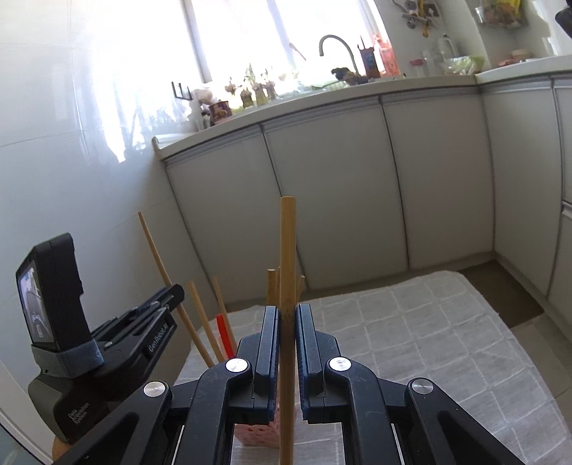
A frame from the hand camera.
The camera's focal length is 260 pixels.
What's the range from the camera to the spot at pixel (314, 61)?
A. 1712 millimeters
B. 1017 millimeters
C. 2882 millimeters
B
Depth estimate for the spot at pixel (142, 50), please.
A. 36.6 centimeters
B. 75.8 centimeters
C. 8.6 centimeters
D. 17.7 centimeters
B
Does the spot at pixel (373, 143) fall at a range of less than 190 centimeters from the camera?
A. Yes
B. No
A
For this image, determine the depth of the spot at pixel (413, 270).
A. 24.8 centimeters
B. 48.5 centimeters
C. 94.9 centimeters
C
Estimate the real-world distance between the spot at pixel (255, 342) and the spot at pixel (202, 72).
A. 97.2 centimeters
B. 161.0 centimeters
B
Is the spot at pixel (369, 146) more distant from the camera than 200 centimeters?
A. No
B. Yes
A
